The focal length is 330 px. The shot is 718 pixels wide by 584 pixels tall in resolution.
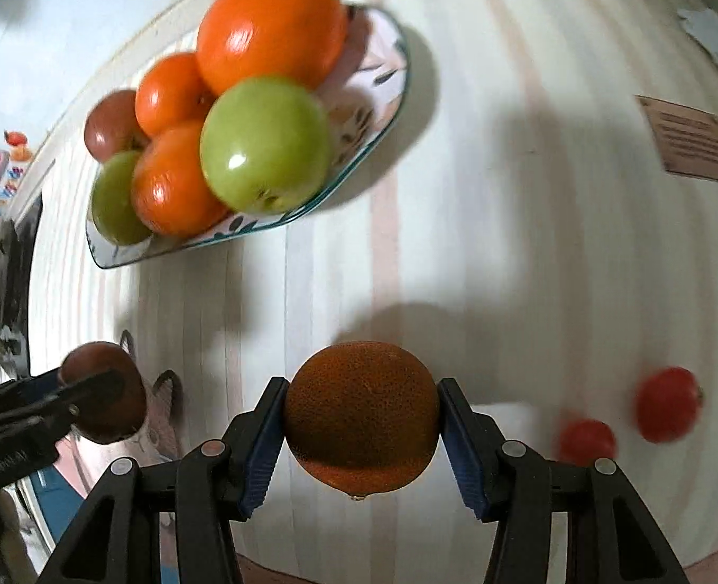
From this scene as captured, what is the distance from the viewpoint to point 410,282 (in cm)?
13.6

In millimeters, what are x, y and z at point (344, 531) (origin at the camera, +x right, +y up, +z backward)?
(-8, -121, -133)

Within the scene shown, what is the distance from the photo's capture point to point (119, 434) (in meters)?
0.141

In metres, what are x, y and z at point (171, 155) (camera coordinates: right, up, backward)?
(-0.083, 0.061, -0.119)

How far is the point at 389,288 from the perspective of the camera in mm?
139

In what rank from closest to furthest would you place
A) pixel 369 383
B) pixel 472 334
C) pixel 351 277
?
pixel 369 383 < pixel 472 334 < pixel 351 277

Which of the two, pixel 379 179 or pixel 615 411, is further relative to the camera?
pixel 379 179

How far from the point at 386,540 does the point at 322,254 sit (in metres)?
0.144

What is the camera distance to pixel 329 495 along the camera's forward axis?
13.8cm

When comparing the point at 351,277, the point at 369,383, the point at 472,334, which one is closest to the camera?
the point at 369,383

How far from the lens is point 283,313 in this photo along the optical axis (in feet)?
0.510

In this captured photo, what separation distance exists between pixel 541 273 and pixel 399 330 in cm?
6.4

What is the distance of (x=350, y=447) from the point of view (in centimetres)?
8.7

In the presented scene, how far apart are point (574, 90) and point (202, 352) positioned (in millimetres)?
250

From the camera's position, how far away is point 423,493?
124mm

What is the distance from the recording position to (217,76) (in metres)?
0.118

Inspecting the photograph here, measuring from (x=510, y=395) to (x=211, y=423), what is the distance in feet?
0.525

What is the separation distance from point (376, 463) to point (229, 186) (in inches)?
3.99

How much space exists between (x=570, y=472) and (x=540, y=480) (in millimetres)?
15

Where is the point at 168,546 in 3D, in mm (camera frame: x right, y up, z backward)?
(-164, -216, -179)

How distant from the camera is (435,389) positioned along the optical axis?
101 mm

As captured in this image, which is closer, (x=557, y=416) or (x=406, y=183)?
(x=557, y=416)

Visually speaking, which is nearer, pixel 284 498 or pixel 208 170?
pixel 208 170
